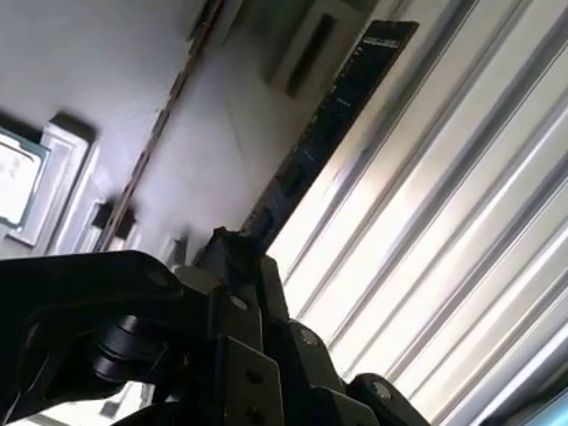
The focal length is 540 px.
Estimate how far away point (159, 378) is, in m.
0.110
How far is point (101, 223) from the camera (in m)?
0.226
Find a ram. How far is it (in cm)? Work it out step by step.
Location: (332, 119)
Edges: (251, 238), (397, 20)
Span in pixels = sqrt((397 - 251)^2 + (238 - 20)^2) = 262 px
True span ≈ 6.9 cm
Distance from the camera = focal length * true span / span in pixels = 540 * 6.9 / 262 = 14.2 cm
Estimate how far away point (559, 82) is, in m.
0.214
